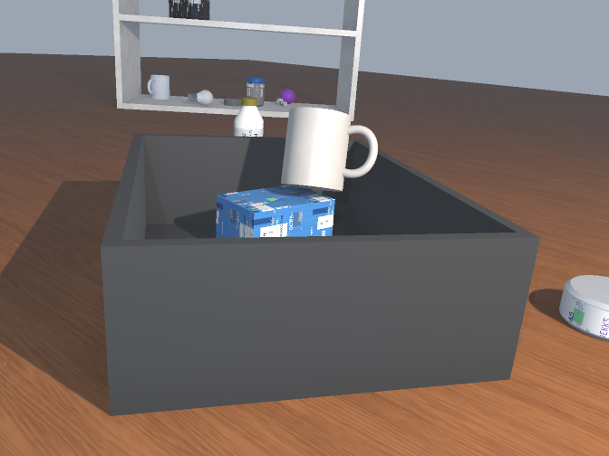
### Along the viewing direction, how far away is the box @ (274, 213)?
~60.0 centimeters

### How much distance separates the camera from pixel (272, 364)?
~38.0 centimeters

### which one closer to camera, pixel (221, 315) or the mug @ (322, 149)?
Pixel (221, 315)

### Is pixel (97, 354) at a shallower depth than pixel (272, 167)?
Yes

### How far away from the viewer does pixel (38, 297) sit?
~51.5 centimeters

